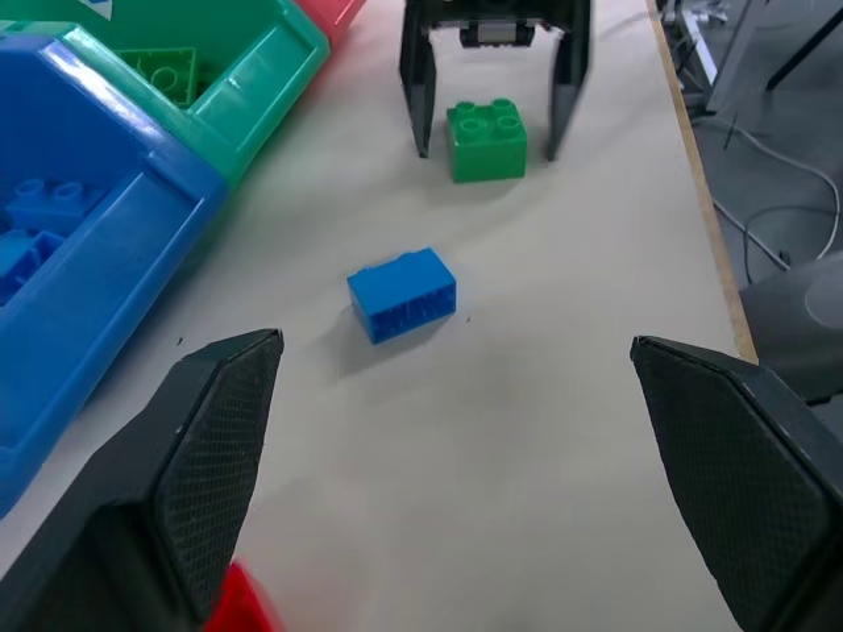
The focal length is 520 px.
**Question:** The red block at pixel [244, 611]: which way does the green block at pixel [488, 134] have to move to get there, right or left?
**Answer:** Left

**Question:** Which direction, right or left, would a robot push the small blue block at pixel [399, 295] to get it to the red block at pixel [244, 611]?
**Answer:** Left

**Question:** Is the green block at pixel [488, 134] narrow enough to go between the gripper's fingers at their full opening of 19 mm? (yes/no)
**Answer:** No

